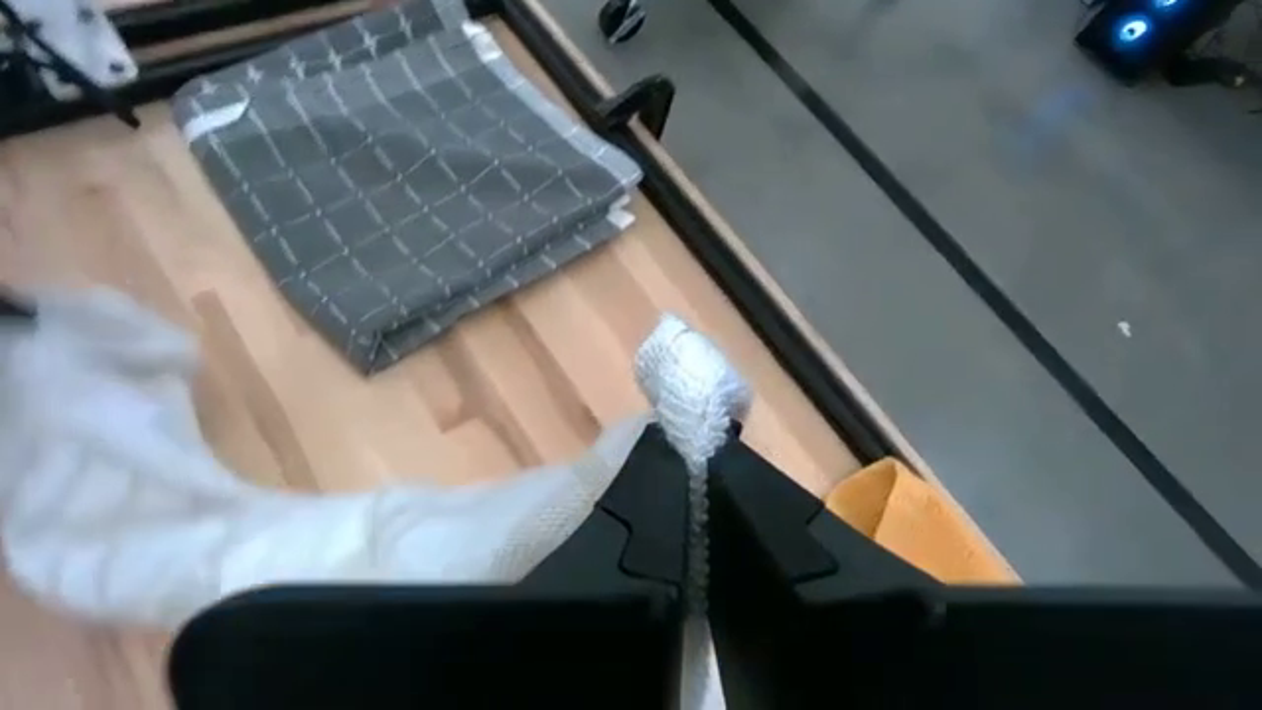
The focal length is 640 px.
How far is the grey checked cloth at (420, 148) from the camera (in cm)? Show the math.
True size ~ 24.5 cm
Edge pixels: (251, 246), (532, 85)
Size in the image = sqrt((532 - 251)**2 + (246 - 85)**2) = 324 px
Distance from the camera = focal length * true size / size in the image = 640 * 24.5 / 324 = 48.4 cm
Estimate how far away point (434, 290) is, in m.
0.41
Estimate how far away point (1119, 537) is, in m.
1.37
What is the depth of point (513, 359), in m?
0.43
